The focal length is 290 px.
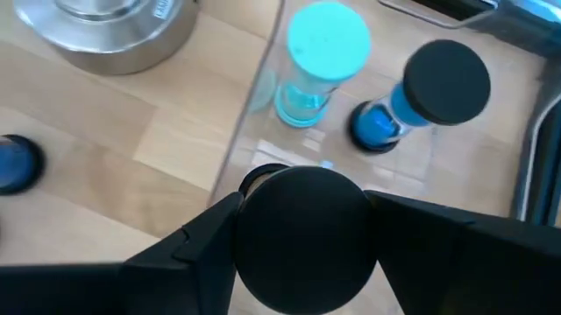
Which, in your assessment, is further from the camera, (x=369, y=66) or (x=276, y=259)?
(x=369, y=66)

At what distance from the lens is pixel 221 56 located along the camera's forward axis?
0.25 metres

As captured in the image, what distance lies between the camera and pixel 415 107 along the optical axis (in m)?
0.15

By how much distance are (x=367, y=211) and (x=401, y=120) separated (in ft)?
0.34

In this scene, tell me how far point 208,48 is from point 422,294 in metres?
0.24

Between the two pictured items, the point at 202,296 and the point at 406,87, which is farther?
the point at 406,87

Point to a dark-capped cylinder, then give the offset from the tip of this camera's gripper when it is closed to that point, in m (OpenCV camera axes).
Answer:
(301, 241), offset (-0.003, 0.008, -0.019)

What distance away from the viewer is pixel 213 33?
0.820 feet

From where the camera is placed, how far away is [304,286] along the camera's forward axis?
0.09 metres

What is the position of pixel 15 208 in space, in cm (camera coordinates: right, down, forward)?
(-19.8, 3.9, 21.2)

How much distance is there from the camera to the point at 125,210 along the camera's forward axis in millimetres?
219

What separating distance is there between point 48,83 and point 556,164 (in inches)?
16.77

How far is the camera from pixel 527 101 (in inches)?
10.52

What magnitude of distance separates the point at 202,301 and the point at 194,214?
0.550ft

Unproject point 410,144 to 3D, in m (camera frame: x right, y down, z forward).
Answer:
(0.115, -0.010, 0.249)

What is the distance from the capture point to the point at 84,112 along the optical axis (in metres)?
0.23

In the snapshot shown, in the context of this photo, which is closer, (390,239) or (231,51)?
(390,239)

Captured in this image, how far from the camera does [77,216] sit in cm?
21.5
